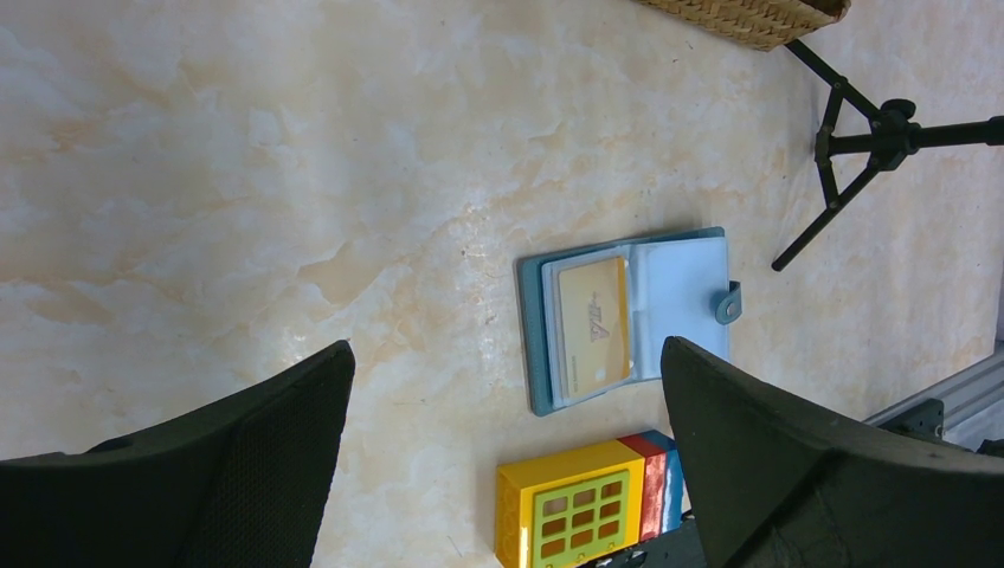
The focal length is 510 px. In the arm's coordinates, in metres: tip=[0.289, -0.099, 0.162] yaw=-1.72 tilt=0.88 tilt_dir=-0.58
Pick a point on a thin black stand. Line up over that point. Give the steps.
Thin black stand: pixel (898, 136)
Spot straight below the gripper: (388, 295)
Offset right in the image ≈ 0.349 m
Offset up in the image ≈ 0.106 m
Image right, in the arm's axes = (cos(yaw), sin(yaw)) = (cos(-1.72), sin(-1.72)) = (-0.149, -0.989)
Image up, in the arm's axes = (-sin(yaw), cos(yaw)) = (0.989, -0.149)
Move = offset right * image right + offset up * image up = 0.349 * (-0.149, -0.989) + 0.106 * (0.989, -0.149) = (0.053, -0.361) m
Goal = tip + move = (0.289, -0.099) + (0.053, -0.361) = (0.342, -0.460) m
Distance to move = sqrt(0.053^2 + (-0.361)^2) = 0.365 m
Lined up already (within 0.02 m)? 0.365 >= 0.02, so no
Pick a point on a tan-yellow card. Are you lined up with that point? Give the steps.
Tan-yellow card: pixel (591, 284)
Spot straight below the gripper: (388, 295)
Offset right in the image ≈ 0.127 m
Offset up in the image ≈ 0.002 m
Image right, in the arm's axes = (cos(yaw), sin(yaw)) = (cos(-1.72), sin(-1.72)) = (-0.149, -0.989)
Image up, in the arm's axes = (-sin(yaw), cos(yaw)) = (0.989, -0.149)
Move = offset right * image right + offset up * image up = 0.127 * (-0.149, -0.989) + 0.002 * (0.989, -0.149) = (-0.017, -0.126) m
Goal = tip + move = (0.289, -0.099) + (-0.017, -0.126) = (0.272, -0.225) m
Distance to move = sqrt((-0.017)^2 + (-0.126)^2) = 0.127 m
Lined up (within 0.02 m)? 0.127 >= 0.02, so no
